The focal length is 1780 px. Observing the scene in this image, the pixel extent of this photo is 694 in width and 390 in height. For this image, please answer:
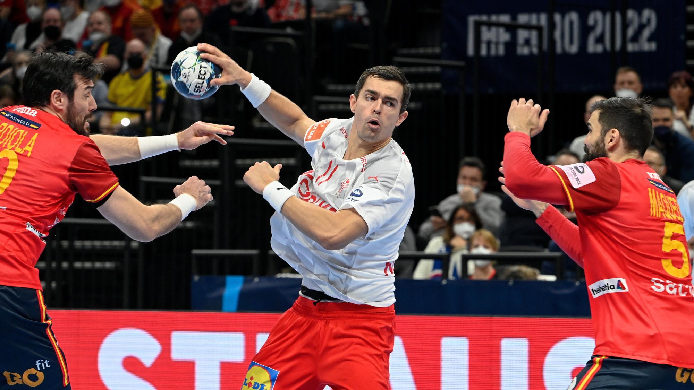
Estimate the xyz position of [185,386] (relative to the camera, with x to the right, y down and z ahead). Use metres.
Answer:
(-1.24, 1.47, 13.63)

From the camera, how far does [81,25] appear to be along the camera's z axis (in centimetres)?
2611

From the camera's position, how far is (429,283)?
50.6ft

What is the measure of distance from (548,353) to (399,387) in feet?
3.80

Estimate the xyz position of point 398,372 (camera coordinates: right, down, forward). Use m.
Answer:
(0.38, 1.32, 13.23)

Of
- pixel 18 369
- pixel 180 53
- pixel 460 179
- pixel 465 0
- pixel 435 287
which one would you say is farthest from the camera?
pixel 465 0

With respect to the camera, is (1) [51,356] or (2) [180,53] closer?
(1) [51,356]

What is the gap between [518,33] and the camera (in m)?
23.3

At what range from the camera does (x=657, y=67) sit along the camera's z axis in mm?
22734

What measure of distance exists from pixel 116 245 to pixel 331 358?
39.0 feet

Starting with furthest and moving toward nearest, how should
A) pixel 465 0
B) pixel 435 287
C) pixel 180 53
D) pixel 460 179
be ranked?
pixel 465 0 → pixel 460 179 → pixel 435 287 → pixel 180 53

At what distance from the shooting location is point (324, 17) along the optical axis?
25078 millimetres

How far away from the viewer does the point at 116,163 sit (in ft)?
35.2

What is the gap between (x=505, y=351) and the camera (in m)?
13.0

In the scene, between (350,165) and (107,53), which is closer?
(350,165)

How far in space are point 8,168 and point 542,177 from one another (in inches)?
104

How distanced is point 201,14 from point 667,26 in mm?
6273

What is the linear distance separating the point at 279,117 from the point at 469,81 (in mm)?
13430

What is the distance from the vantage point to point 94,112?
2187cm

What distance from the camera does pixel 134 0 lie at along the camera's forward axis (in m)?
27.2

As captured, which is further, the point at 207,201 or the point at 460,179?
the point at 460,179

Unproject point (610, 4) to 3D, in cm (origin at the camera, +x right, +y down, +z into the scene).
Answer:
(328, -238, 2211)

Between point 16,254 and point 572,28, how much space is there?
15508mm
